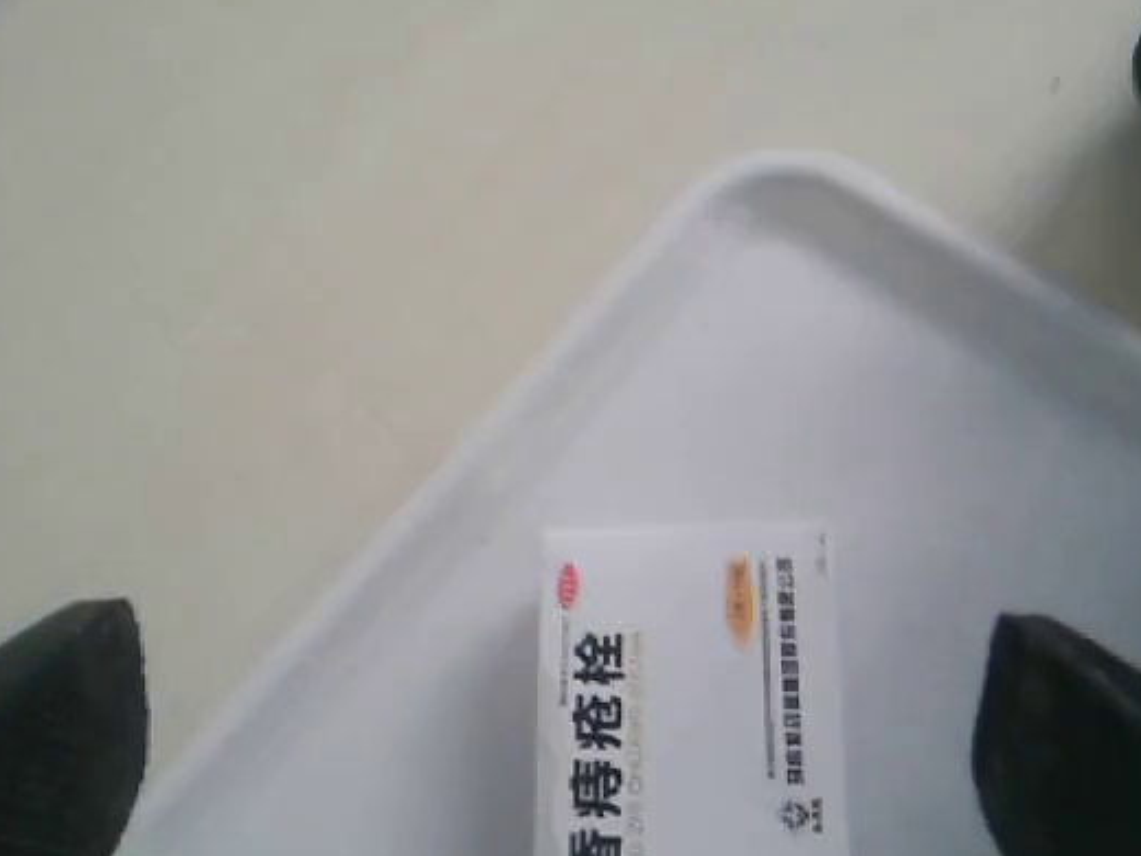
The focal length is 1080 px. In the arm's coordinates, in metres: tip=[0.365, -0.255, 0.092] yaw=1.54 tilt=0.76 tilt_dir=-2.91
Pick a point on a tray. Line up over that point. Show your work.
Tray: pixel (804, 352)
Where the gripper would land: (686, 740)
Offset right in the picture ≈ 0.027 m
Offset up in the picture ≈ 0.091 m
Picture right, in the arm's axes = (cos(yaw), sin(yaw)) = (cos(1.54), sin(1.54)) = (0.031, 1.000)
Picture up, in the arm's axes = (-sin(yaw), cos(yaw)) = (-1.000, 0.031)
Move = offset right × picture right + offset up × picture up = 0.027 × (0.031, 1.000) + 0.091 × (-1.000, 0.031) = (-0.090, 0.030) m
Target = tip + move = (0.365, -0.255) + (-0.090, 0.030) = (0.275, -0.225) m
Distance to move = √((-0.090)² + 0.030²) = 0.095 m
Lined up already (within 0.02 m)? 0.095 ≥ 0.02, so no
